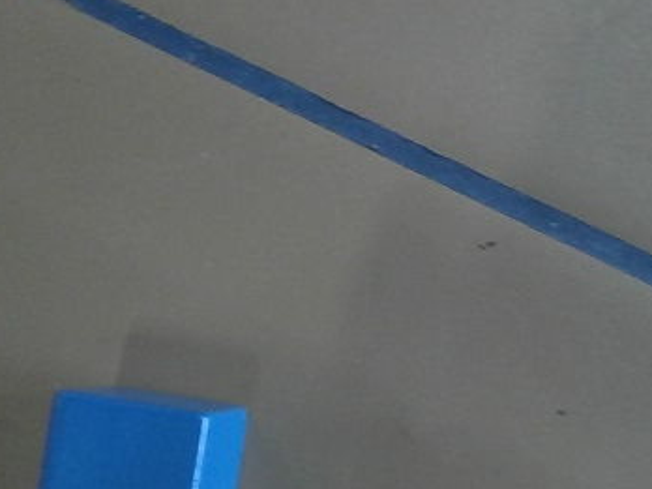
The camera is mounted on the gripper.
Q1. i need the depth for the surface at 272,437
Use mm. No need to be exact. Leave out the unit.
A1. 314

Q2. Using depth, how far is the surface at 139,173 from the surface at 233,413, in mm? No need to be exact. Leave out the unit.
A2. 99

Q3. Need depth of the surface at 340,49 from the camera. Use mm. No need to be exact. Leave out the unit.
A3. 329

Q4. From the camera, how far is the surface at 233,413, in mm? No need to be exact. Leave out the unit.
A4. 295

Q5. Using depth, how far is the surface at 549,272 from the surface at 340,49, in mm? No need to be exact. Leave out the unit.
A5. 113

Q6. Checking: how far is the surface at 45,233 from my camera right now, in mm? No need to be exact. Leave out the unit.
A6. 336

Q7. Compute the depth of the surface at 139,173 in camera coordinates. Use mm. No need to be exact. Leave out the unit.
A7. 334

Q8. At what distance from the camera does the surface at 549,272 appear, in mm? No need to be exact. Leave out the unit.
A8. 306

